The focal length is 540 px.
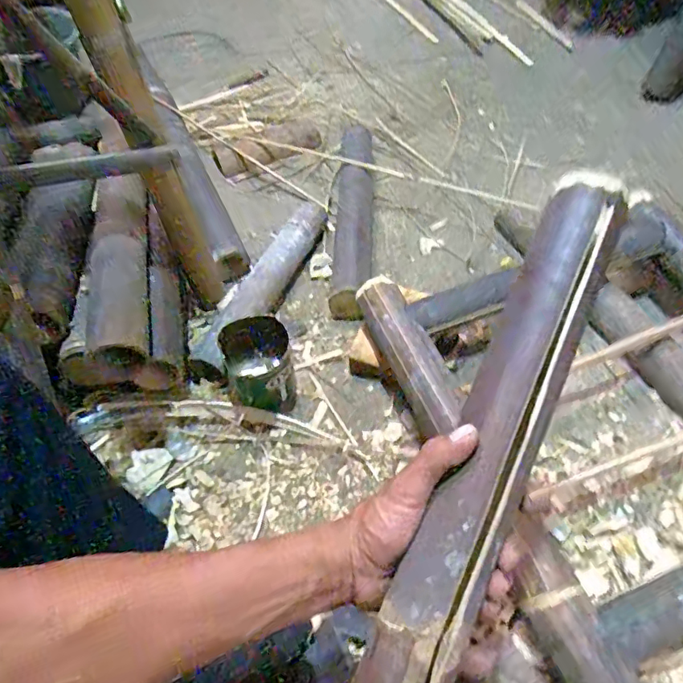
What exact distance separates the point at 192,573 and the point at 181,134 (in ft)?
3.567

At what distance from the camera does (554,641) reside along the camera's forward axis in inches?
20.76

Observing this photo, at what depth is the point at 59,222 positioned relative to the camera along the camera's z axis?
2.248ft

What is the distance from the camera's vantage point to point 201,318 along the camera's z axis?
86.8 cm

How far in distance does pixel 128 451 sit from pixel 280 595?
45.1 centimetres

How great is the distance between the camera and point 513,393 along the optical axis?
0.361 m

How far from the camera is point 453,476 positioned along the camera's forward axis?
0.356 meters

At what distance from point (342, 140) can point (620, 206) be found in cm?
89.2

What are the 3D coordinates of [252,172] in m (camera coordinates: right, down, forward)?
(-0.191, -0.362, 1.159)

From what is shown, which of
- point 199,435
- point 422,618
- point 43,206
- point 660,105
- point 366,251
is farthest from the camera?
point 660,105

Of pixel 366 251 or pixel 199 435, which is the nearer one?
pixel 199 435

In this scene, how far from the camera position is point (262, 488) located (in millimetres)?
717

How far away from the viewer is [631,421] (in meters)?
0.758

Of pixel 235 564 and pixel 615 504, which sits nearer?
pixel 235 564

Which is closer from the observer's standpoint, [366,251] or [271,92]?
[366,251]

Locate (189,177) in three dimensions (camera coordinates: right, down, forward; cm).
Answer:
(-23.2, -25.0, 82.2)

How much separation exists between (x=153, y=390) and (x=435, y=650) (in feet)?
1.815

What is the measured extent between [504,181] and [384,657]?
1.010 metres

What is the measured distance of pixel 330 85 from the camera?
1422mm

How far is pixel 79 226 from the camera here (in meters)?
0.710

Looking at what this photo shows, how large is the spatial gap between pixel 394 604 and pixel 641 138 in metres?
1.307

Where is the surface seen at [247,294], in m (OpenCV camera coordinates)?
(-0.153, -0.075, 0.866)

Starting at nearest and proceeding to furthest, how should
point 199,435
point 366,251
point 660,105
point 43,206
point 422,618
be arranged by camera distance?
point 422,618 < point 43,206 < point 199,435 < point 366,251 < point 660,105
